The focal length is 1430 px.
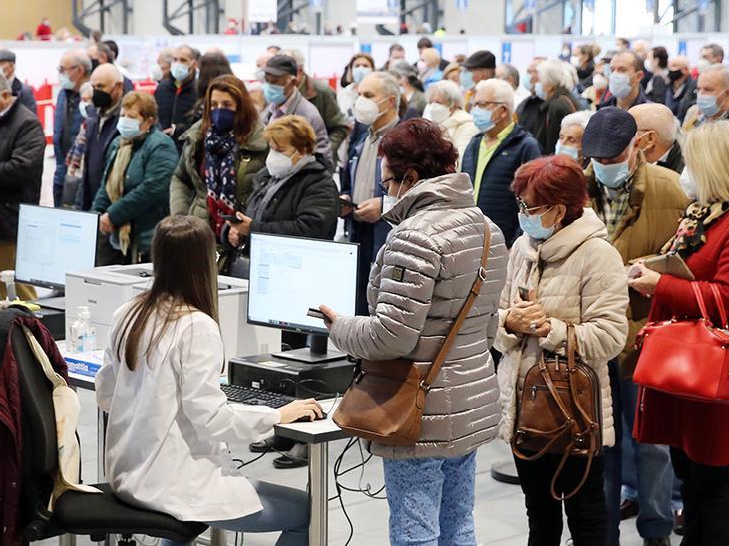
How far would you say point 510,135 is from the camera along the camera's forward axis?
6.53 metres

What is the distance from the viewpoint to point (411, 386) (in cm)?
356

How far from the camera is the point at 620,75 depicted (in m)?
9.63

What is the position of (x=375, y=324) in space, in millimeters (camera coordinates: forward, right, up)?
(3498, 27, -126)

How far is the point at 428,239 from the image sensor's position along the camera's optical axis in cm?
346

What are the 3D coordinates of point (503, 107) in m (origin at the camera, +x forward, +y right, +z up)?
(6.69, 0.65, 0.78)

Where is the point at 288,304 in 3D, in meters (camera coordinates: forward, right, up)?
(4.61, -0.24, -0.10)

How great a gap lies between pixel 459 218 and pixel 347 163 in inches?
264

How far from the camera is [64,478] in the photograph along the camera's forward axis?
3732mm

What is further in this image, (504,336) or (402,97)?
(402,97)

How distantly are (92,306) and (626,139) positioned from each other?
6.18 ft

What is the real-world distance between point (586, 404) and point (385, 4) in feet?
54.5

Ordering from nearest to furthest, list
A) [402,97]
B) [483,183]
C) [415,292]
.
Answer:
[415,292] < [483,183] < [402,97]

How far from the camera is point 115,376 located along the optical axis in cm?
371

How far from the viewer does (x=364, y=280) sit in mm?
7313

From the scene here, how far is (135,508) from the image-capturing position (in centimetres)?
367

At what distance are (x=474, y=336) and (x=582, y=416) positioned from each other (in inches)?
19.0

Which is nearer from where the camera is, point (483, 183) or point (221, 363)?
point (221, 363)

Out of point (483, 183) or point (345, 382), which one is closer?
point (345, 382)

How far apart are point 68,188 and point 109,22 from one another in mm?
23220

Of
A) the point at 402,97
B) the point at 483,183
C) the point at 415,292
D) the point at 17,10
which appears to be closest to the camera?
the point at 415,292

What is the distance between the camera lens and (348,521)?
16.6 ft

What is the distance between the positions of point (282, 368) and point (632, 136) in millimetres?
1374
